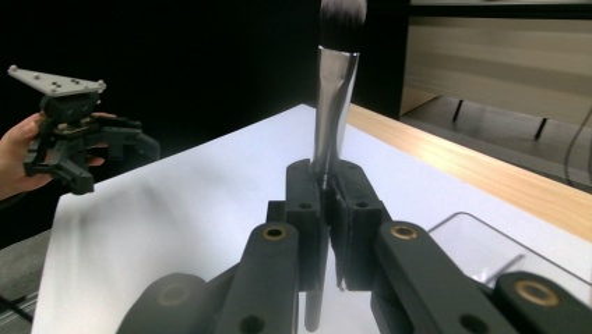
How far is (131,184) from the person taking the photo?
0.519 m

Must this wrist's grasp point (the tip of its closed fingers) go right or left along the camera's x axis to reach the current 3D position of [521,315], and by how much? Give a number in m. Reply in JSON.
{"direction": "right", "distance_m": 0.029}

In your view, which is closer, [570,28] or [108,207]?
[108,207]

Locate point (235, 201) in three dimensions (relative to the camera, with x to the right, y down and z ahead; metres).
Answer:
(-0.085, 0.049, 0.431)

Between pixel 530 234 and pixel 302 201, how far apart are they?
0.331 meters

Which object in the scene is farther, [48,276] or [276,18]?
[276,18]

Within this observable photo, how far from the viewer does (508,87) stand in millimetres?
1308

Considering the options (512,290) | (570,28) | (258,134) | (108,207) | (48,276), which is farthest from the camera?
(570,28)

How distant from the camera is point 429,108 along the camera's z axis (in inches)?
78.91

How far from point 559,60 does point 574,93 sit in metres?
0.138

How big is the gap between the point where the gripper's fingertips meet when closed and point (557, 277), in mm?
160

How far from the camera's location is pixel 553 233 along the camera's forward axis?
0.302 meters

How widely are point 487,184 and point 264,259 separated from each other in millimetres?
431

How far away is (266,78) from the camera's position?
112.9 centimetres

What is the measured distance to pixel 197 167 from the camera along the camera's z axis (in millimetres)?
526

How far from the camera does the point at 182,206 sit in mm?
439

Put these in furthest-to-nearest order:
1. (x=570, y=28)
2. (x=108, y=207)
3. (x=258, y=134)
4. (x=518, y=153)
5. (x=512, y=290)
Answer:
(x=518, y=153), (x=570, y=28), (x=258, y=134), (x=108, y=207), (x=512, y=290)

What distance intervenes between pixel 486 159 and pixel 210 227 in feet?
1.340

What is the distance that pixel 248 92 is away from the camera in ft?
3.619

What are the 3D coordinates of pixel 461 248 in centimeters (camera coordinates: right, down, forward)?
(12.1, 6.0, 21.9)

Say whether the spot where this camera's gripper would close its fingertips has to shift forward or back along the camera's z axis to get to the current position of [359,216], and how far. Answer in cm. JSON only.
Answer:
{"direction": "back", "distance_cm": 3.7}

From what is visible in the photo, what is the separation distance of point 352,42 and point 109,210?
49.8 centimetres

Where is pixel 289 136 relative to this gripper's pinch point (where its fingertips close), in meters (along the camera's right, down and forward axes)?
(-0.019, -0.061, 0.452)

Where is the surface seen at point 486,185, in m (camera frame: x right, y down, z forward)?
(0.254, 0.026, 0.401)

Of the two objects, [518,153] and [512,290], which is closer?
[512,290]

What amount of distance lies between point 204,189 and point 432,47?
4.880 feet

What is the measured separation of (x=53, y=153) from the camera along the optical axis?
333mm
